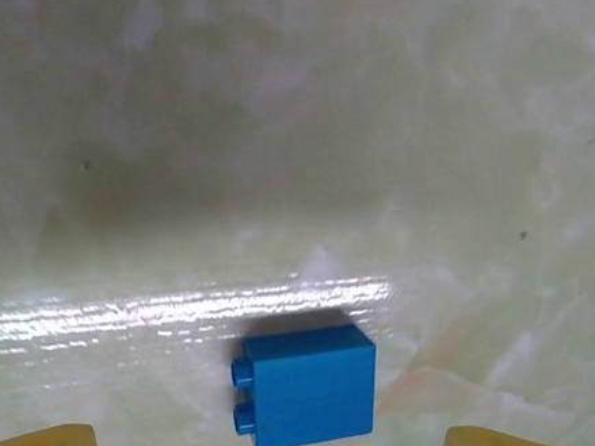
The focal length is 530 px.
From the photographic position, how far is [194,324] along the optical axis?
0.519 feet

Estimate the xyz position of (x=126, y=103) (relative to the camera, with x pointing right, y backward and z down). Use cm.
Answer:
(-4.5, -13.9, -3.1)

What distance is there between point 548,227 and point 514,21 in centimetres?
6.9

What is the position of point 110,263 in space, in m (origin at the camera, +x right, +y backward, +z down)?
(-0.053, -0.146, 0.011)

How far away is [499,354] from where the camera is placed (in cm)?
19.6

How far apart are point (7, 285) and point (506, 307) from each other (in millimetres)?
162

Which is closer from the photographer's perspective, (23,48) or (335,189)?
(23,48)

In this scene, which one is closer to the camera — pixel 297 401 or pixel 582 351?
pixel 297 401

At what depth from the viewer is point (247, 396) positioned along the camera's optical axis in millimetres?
162

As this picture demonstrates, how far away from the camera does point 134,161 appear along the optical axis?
0.468 ft

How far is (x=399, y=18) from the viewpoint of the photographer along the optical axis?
0.513 ft

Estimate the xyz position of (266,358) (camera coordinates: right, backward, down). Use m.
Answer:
(-0.009, -0.153, 0.040)

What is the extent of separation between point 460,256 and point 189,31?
111mm

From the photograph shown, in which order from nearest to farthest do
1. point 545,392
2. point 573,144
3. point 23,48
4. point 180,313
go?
point 23,48, point 180,313, point 573,144, point 545,392

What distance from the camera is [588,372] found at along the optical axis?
0.212m

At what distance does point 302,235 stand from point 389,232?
0.029 meters

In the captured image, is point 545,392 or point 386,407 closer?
point 386,407

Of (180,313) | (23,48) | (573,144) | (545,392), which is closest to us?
(23,48)

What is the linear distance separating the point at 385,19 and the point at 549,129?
0.068 m

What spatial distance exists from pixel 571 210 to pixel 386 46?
90 millimetres

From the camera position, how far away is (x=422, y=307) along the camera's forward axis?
0.181m

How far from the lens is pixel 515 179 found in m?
0.181

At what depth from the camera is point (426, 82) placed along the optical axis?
16.3 centimetres
